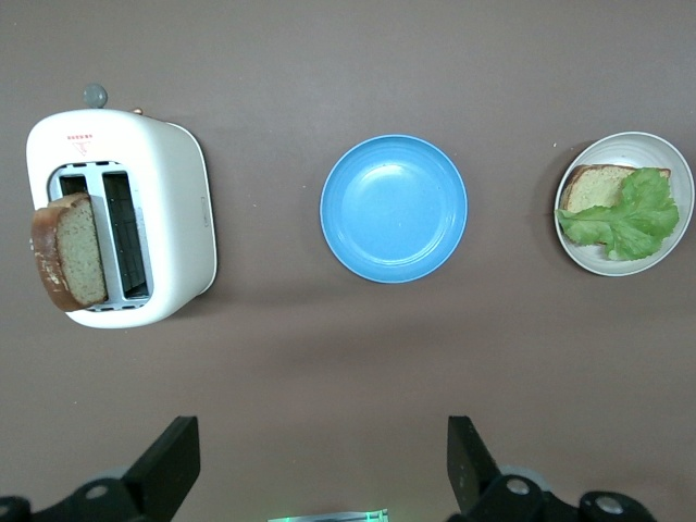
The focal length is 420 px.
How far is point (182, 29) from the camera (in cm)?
53.3
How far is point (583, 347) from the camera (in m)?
0.64
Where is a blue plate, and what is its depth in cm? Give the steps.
Position in the image: (395, 206)
Edge pixels: (320, 208), (467, 208)
Apparent size = 467 - 320 = 147 px
True size: about 19.9 cm
Depth = focal length * true size / apparent size = 420 * 19.9 / 147 = 56.9 cm
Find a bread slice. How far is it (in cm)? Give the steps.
Position in the image: (63, 231)
Edge pixels: (57, 201), (76, 309)
Apparent size = sqrt((76 - 57)^2 + (309 - 201)^2) = 110 px
True size: about 10.0 cm
Depth = focal length * true size / apparent size = 420 * 10.0 / 110 = 38.2 cm
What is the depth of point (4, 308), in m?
0.59
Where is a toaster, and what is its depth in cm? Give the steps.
Position in the image: (138, 165)
Edge pixels: (107, 109), (140, 325)
Apparent size = sqrt((140 - 107)^2 + (325 - 109)^2) = 219 px
True size: about 21.7 cm
Depth = focal length * true size / apparent size = 420 * 21.7 / 219 = 41.6 cm
